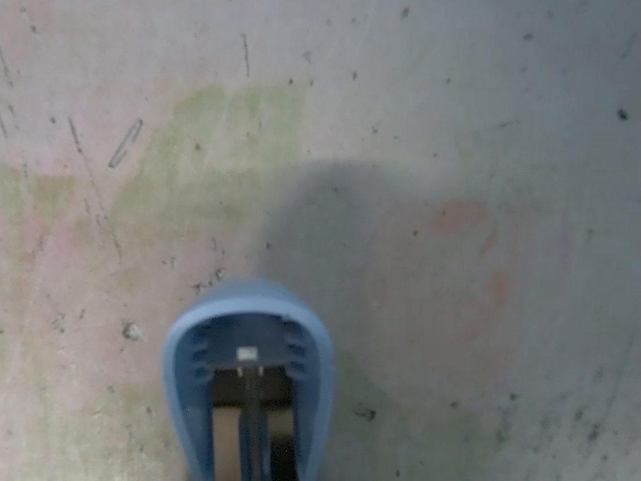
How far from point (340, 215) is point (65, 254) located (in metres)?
0.067

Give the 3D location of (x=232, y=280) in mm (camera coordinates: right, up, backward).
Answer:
(-21, -9, -89)

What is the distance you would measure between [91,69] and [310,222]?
0.198 feet

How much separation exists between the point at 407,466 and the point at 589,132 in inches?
3.37

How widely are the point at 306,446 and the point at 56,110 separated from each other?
0.090 meters

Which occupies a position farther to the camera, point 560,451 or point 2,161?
point 560,451

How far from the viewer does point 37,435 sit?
0.083 m

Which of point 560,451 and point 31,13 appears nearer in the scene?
point 31,13

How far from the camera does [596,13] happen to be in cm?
10.6

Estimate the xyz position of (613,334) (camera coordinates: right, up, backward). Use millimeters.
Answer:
(70, -22, -107)

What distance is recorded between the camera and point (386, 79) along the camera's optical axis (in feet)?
0.321

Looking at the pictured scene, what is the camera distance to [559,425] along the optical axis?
0.346 ft

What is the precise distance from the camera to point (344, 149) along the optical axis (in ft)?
0.316

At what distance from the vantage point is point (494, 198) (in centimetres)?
10.2

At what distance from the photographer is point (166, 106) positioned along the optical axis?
89 mm

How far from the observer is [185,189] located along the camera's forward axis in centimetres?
9.0
